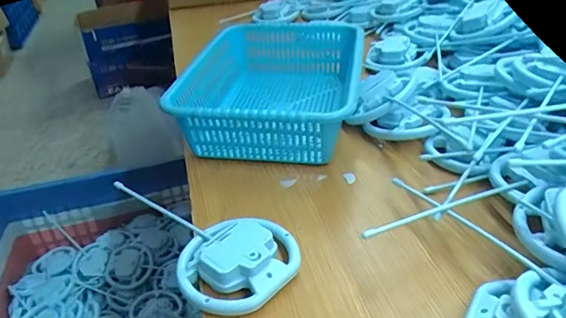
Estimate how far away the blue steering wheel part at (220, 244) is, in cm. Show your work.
Endpoints: (117, 188), (292, 235)
True size: about 16.7 cm
Size in pixels = sqrt((292 - 117)^2 + (235 - 188)^2) = 181 px
Focal length: about 450 px
Depth = focal length * true size / size in pixels = 450 * 16.7 / 181 = 41.5 cm
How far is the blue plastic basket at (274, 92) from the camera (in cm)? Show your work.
Endpoints: (160, 97), (358, 97)
True size: about 27.7 cm
Size in pixels = 358 - 160 = 198 px
Depth = focal length * true size / size in pixels = 450 * 27.7 / 198 = 63.0 cm
